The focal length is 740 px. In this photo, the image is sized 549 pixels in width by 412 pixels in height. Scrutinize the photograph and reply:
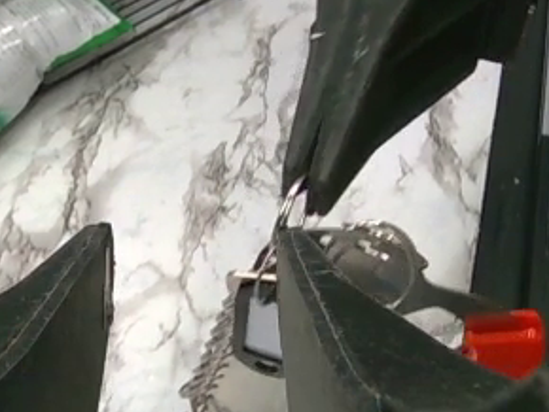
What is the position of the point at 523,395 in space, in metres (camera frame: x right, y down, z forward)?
(0.012, 0.009, 0.037)

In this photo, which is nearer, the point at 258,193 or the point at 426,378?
the point at 426,378

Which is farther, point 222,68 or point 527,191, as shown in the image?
point 222,68

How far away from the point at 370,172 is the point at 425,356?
0.50m

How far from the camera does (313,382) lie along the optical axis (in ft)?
0.30

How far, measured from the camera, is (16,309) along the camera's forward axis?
0.323 feet

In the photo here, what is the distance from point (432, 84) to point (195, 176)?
1.308ft

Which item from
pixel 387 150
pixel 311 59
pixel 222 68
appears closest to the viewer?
pixel 311 59

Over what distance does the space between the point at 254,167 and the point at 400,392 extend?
1.727 ft

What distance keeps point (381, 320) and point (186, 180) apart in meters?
0.50

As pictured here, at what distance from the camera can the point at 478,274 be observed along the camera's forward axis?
532 millimetres

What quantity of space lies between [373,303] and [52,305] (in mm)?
44

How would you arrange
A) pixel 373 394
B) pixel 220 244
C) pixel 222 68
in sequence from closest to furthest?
pixel 373 394 < pixel 220 244 < pixel 222 68

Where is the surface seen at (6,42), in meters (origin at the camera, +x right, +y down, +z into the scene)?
(-0.211, -0.129, 0.563)

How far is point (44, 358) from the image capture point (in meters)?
0.09

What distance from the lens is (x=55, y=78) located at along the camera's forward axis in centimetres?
66.0

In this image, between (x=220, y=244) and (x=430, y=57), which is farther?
(x=220, y=244)

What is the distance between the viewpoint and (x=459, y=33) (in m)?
0.21

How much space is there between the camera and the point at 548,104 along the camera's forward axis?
61.1 centimetres

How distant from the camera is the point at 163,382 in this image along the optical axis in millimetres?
501

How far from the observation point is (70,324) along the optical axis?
0.10 meters

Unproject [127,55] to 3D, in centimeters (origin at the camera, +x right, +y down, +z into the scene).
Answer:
(-13.7, -14.1, 67.8)

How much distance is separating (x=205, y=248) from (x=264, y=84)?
0.17 meters
